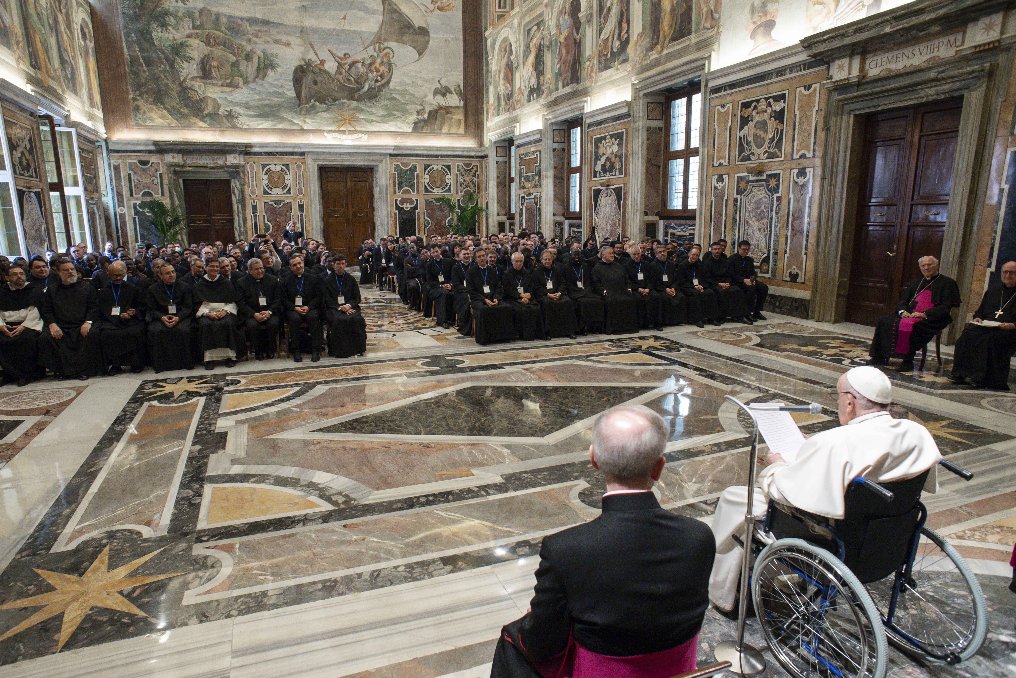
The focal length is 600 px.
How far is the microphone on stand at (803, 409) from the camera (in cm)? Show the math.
Opposite edges: (778, 408), (822, 408)
Physical span ≈ 15.5 cm
Span in pixels = 822 - 778 = 44 px
Distance from the camera = focal length · physical span / span in pixels = 600 · 15.5 / 44 = 211.4 cm
